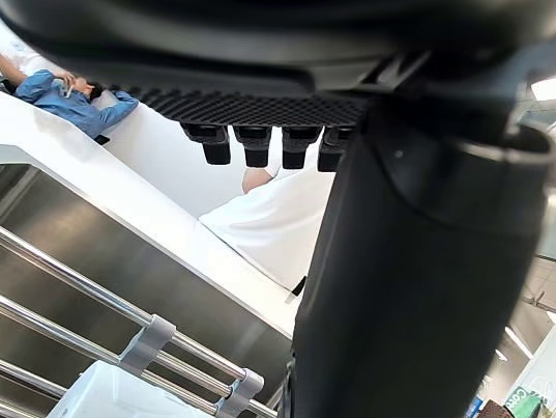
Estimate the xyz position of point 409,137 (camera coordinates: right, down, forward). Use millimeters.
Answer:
(20, -11, 46)

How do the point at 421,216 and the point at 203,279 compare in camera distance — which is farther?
the point at 203,279

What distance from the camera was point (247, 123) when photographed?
90 mm

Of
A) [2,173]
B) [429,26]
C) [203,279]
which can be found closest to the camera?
[429,26]

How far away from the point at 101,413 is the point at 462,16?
14.7 cm

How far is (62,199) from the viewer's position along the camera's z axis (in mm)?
287

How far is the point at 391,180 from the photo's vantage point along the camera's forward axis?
4.7 cm

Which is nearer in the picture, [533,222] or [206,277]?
[533,222]

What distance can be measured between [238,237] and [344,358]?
3.153ft

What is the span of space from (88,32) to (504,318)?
0.07 meters

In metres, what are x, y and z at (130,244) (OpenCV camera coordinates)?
(-0.147, 0.035, 0.312)

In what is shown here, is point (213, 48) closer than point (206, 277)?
Yes

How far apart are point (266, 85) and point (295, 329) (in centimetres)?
5.2

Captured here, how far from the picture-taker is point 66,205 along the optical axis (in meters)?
0.29

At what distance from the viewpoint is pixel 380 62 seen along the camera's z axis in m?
0.05

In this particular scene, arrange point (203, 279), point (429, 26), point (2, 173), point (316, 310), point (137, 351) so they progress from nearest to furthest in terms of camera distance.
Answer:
point (429, 26), point (316, 310), point (137, 351), point (2, 173), point (203, 279)

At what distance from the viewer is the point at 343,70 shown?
4.7 centimetres

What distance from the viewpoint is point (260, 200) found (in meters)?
1.01

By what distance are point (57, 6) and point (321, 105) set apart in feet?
0.14

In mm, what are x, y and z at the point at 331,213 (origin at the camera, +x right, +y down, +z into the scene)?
(11, 1, 62)

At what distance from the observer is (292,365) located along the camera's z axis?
75 millimetres

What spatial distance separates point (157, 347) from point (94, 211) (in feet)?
0.54

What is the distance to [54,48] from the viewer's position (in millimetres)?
45
